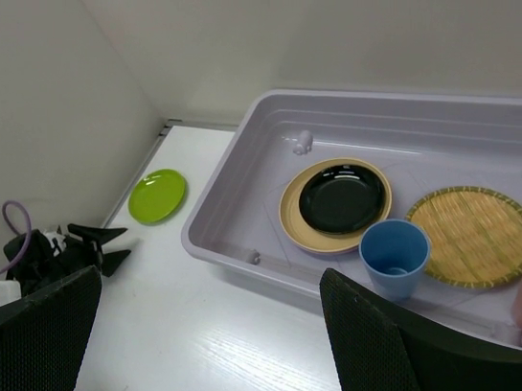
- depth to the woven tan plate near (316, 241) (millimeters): 670
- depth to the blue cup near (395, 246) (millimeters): 547
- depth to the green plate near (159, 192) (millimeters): 901
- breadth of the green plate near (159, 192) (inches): 6
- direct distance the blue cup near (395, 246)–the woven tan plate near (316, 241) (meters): 0.15
